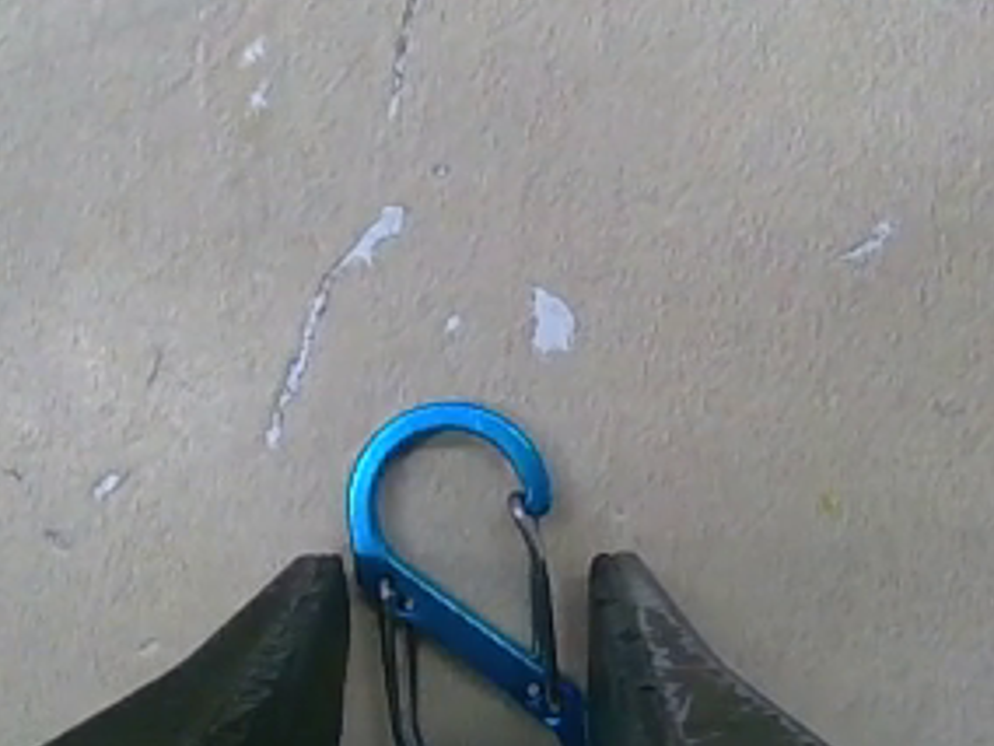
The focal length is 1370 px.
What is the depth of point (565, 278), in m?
0.153
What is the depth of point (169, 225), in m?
0.154
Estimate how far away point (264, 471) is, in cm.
15.3
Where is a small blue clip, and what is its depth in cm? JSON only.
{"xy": [421, 611], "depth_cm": 14.9}
